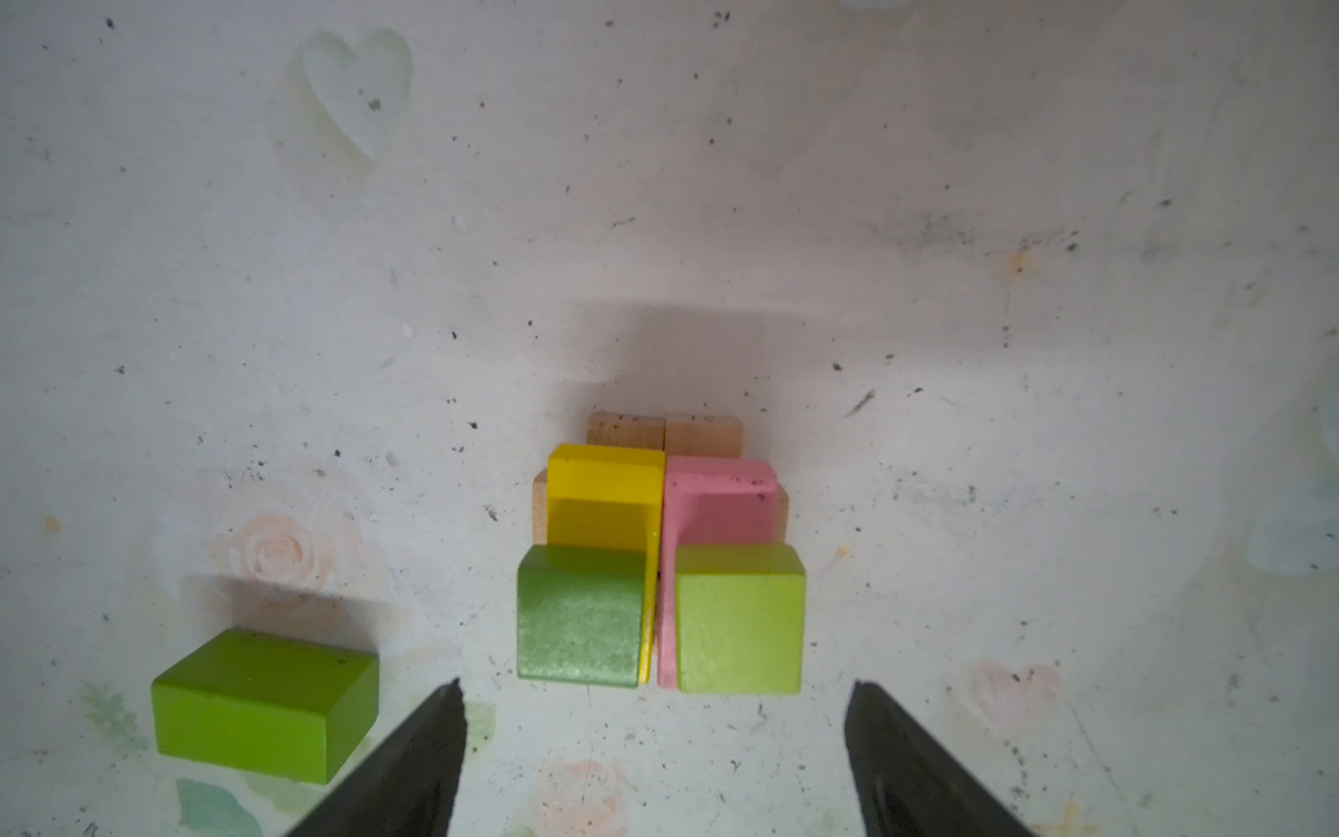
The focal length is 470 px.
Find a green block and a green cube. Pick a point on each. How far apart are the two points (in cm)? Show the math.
Green block: pixel (267, 704), depth ≈ 15.9 cm
Green cube: pixel (736, 585), depth ≈ 10.6 cm
Gap across the image ≈ 15.9 cm
Depth gap = 15.9 - 10.6 = 5.3 cm
Straight-line distance = √(gap across the image² + depth gap²) = √(15.9² + 5.3²) = 16.8 cm
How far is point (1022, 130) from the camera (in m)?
0.137
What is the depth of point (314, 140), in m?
0.146
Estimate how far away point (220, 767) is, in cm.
20.3
